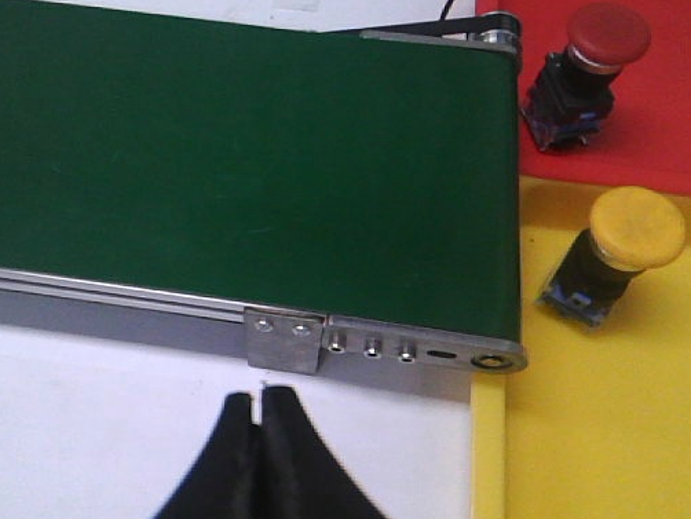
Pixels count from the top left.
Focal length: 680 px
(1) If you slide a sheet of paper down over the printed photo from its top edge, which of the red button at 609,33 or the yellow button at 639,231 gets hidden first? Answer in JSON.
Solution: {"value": "the red button"}
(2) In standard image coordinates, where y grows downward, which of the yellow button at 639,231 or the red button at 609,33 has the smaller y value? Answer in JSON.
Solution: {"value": "the red button"}
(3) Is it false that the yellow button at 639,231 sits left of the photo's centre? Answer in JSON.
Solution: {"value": "yes"}
